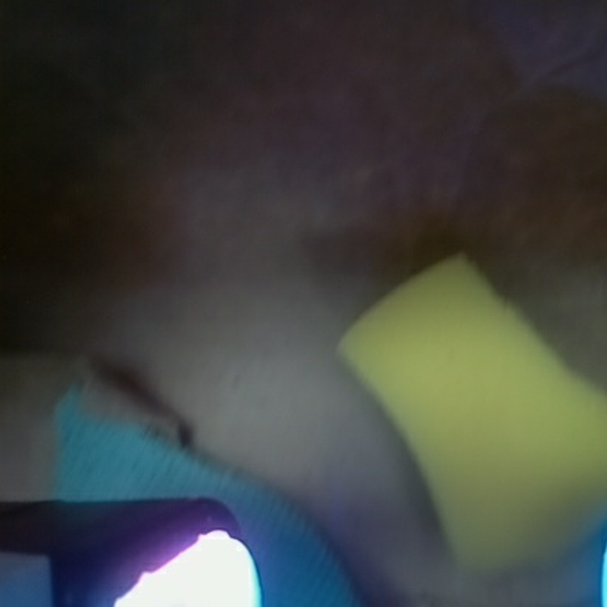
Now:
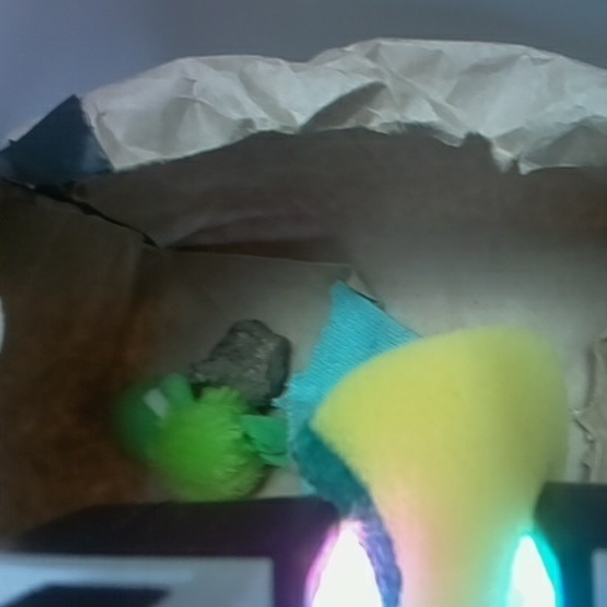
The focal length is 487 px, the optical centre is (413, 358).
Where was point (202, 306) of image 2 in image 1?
out of view
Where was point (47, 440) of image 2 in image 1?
out of view
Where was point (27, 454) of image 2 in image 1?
out of view
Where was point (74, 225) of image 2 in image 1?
out of view
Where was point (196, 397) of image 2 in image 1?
out of view
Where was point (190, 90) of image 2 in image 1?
out of view
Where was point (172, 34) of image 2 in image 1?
out of view
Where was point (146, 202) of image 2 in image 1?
out of view
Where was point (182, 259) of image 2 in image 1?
out of view
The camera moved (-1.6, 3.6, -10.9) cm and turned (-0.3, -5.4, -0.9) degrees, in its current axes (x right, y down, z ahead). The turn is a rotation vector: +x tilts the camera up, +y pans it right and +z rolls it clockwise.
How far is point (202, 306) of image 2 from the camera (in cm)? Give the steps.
In image 1: out of view, so can't triangulate
Depth: about 21.1 cm
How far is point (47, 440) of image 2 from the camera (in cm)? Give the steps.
In image 1: out of view, so can't triangulate
Depth: about 16.9 cm
